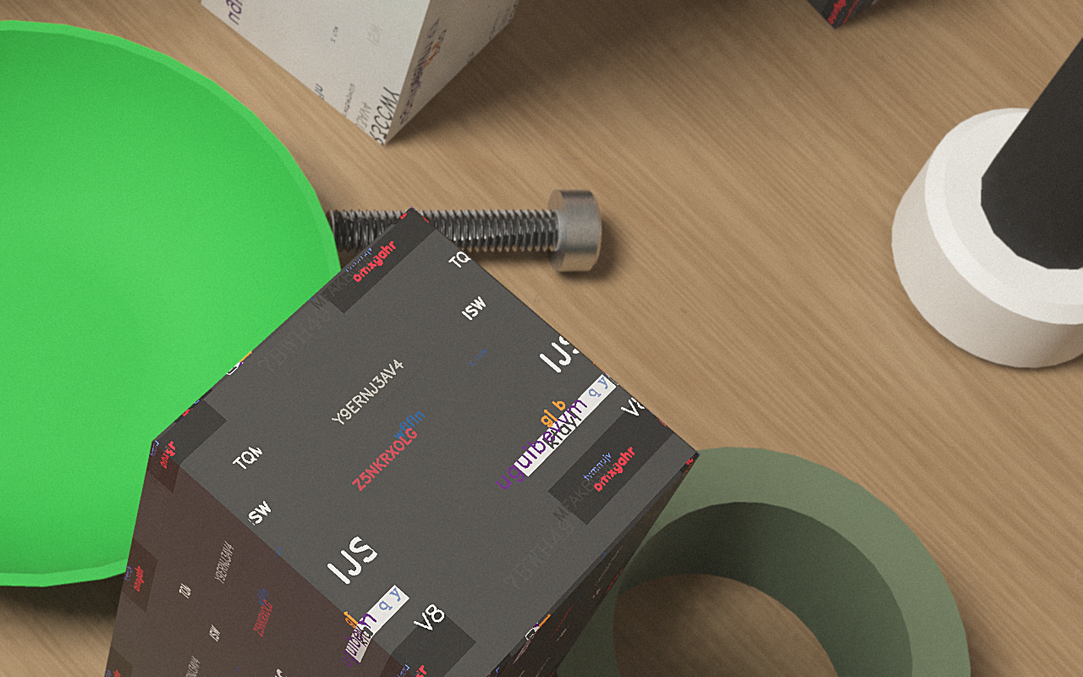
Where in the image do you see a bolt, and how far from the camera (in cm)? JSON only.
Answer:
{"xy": [497, 228], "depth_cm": 66.9}

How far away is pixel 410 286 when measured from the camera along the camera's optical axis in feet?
1.467

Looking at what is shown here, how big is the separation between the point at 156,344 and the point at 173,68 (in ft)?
0.237

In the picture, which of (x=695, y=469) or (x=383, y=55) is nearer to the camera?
(x=695, y=469)

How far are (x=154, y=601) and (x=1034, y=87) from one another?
384 millimetres

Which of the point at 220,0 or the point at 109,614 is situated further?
the point at 220,0

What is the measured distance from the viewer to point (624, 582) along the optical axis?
24.90 inches

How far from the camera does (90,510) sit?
0.614 m

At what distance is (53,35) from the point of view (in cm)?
63.6

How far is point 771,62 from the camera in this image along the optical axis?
29.03 inches

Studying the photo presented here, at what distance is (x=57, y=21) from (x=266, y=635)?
29.3cm

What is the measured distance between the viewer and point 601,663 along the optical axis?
0.582 metres

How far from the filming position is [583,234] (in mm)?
669

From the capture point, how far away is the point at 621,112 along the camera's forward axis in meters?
0.717

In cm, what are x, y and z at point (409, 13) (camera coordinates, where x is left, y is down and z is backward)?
(3.4, -8.5, -63.9)

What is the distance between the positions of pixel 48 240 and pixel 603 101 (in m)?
0.169

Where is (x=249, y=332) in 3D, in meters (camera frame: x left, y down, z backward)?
(0.076, -0.002, -0.638)

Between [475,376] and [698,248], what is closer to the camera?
[475,376]
